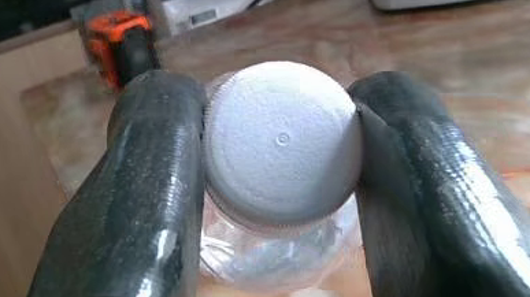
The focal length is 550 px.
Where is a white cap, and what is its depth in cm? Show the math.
Position in the image: (281, 125)
Opposite edges: (282, 62), (282, 226)
Span in the image = 226 - 62 = 164 px
Actual span ~ 2.8 cm
Distance = focal length * actual span / span in the image = 550 * 2.8 / 164 = 9.4 cm
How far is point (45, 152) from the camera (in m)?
0.559
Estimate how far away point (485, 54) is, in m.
0.565
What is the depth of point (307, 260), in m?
0.117
